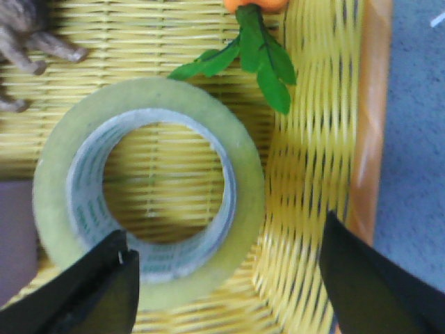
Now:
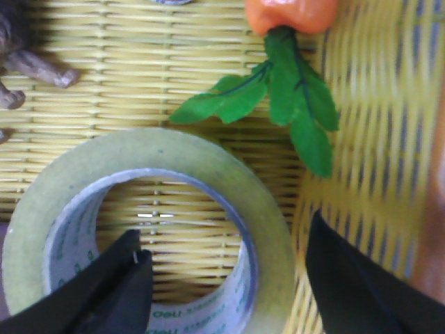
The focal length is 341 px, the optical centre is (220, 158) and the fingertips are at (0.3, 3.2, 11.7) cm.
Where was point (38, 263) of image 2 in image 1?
[62, 188]
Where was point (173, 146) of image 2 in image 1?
[168, 91]
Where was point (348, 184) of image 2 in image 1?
[305, 129]
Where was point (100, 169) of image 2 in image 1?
[111, 110]
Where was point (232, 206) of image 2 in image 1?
[215, 136]
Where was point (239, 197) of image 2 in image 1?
[220, 128]
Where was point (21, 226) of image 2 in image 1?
[49, 158]
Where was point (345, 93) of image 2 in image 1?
[300, 58]
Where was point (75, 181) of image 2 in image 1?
[92, 120]
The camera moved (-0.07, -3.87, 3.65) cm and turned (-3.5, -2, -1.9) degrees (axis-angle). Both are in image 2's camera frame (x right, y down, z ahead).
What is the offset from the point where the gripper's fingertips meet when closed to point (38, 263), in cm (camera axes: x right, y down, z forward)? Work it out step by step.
Same point in image 1: (62, 188)
Lens distortion: small
Without the rotation = (62, 188) rotated by (3.5, 2, 1.9) degrees = (76, 162)
Parallax in y = 162 − 263 = -101 px
Pixels from centre = 162 − 158 = 4 px
Depth = (focal length × move down − pixels from centre × move ahead) / parallax = (341 × (-3.87) − 4 × 3.65) / (-101) = (-1319.67 − 14.6) / (-101) = -1334.27 / (-101) = 13.2 cm
Right of the camera ≈ -6.9 cm
Down from the camera ≈ 4.0 cm
Offset = (right, down, depth) − fingertips = (-6.9, 4.0, 13.2) − (0.3, 3.2, 11.7) = (-7.2, 0.8, 1.5) cm
Between the fingers? no
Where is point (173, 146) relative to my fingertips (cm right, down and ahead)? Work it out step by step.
Same point in image 1: (168, 91)
Lens distortion: small
Without the rotation = (168, 91) rotated by (3.5, 2, 1.9) degrees = (182, 68)
Parallax in y = 68 − 146 = -78 px
Pixels from centre = 68 − 158 = -90 px
Depth = (focal length × move down − pixels from centre × move ahead) / parallax = (341 × (-3.87) − (-90) × 3.65) / (-78) = (-1319.67 − (-328.5)) / (-78) = -991.17 / (-78) = 12.7 cm
Right of the camera = (x − centre x) × depth / focal length = (173 − 220) × 12.7 / 341 = -1.8 cm
Down from the camera = (y − centre y) × depth / focal length = (146 − 158) × 12.7 / 341 = -0.4 cm
Offset = (right, down, depth) − fingertips = (-1.8, -0.4, 12.7) − (0.3, 3.2, 11.7) = (-2.1, -3.6, 1.0) cm
Between the fingers? no
